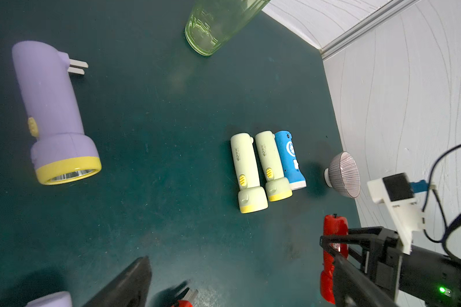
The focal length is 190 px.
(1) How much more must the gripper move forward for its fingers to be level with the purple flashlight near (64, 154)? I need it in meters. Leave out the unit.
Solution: 0.086
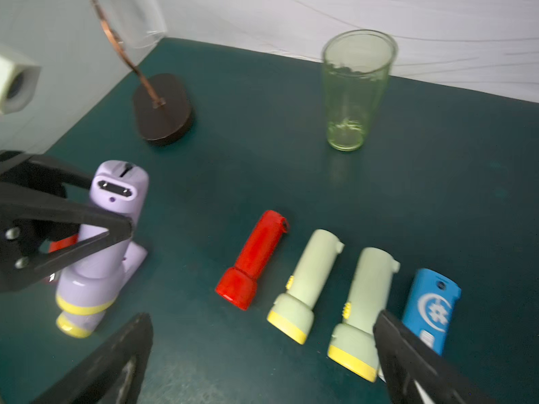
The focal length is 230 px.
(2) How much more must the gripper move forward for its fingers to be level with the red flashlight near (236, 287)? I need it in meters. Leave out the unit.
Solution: 0.135
